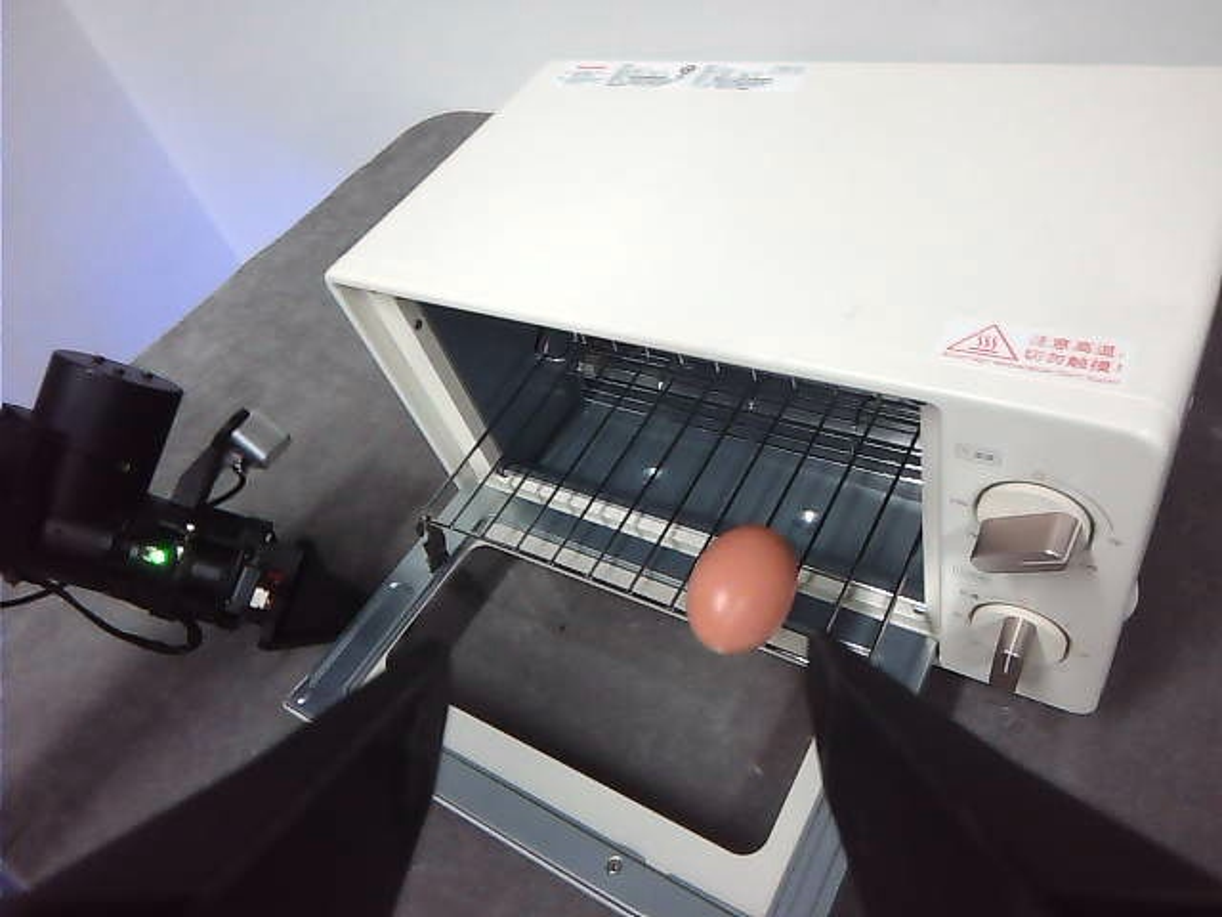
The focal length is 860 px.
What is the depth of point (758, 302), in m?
0.319
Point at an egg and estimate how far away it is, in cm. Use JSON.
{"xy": [739, 591], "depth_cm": 36.4}
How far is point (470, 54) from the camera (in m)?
0.865
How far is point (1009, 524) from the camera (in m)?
0.288
